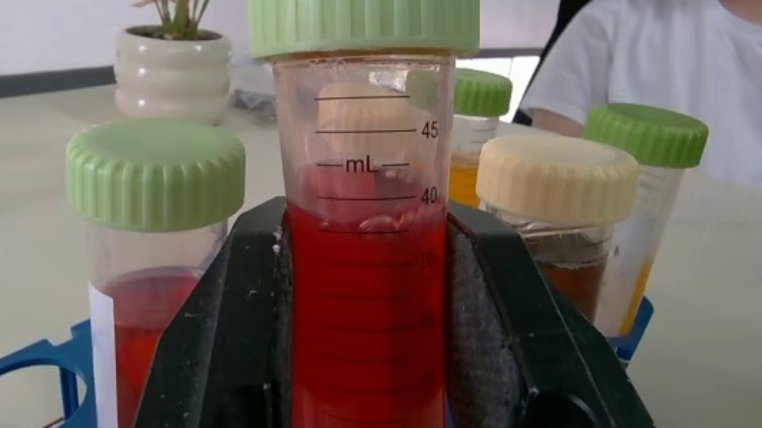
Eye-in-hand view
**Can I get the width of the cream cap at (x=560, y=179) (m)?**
0.04

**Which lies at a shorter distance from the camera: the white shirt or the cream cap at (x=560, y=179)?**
cream cap

